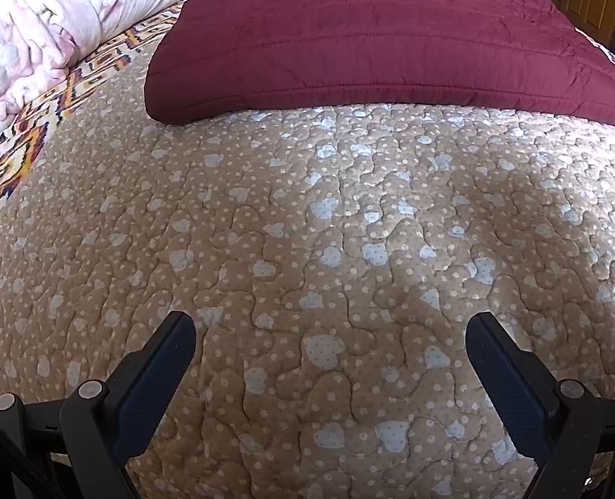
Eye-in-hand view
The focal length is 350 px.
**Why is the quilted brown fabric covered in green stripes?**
It isn't striped in green; the brown fabric has pale spots and dots on it.

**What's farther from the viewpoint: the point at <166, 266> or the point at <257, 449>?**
the point at <166, 266>

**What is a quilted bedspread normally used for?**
Covering a bed

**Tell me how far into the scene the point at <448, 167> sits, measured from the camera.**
22.5cm

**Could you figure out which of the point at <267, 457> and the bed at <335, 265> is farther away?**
the bed at <335, 265>

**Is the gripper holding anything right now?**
No, its two fingers are open with nothing between them.

